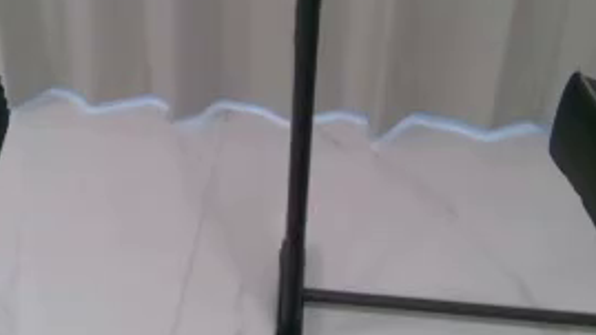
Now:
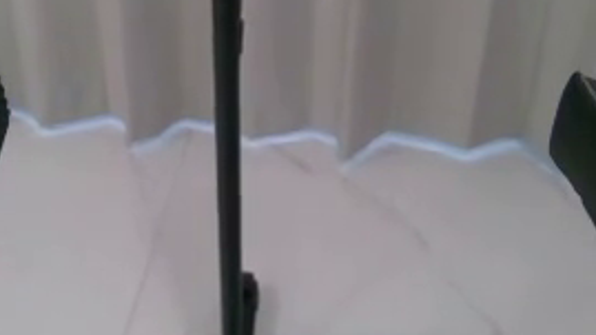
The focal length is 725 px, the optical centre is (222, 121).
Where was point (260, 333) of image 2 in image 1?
[309, 284]
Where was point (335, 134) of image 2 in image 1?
[367, 115]
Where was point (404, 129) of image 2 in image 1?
[429, 111]
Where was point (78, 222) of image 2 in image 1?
[132, 188]
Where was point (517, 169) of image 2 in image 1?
[535, 150]
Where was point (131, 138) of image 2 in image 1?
[174, 117]
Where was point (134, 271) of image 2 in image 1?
[188, 231]
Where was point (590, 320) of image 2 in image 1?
out of view
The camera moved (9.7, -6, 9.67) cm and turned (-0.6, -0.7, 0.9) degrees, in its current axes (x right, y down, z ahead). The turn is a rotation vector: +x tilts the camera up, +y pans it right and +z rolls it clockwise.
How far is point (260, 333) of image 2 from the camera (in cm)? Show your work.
Match in image 1: (309, 284)
Lens distortion: small
With the camera's turn undone = (309, 284) rotated by (0.6, 0.7, -0.9) degrees = (320, 275)
Parallax in x = 320 - 260 = 60 px
Pixels from centre = 320 - 222 = 98 px
Depth = (focal length · move right - pixels from centre · move ahead) / parallax = (725 · 9.7 - 98 · 9.67) / 60 = (7032.5 - 947.66) / 60 = 6084.84 / 60 = 101.4 cm
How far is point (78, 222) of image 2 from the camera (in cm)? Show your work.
Match in image 1: (132, 188)
Lens distortion: small
With the camera's turn undone = (132, 188) rotated by (0.6, 0.7, -0.9) degrees = (142, 182)
Parallax in x = 142 - 78 = 64 px
Pixels from centre = 142 - 222 = -80 px
Depth = (focal length · move right - pixels from centre · move ahead) / parallax = (725 · 9.7 - (-80) · 9.67) / 64 = (7032.5 - (-773.6)) / 64 = 7806.1 / 64 = 122.0 cm
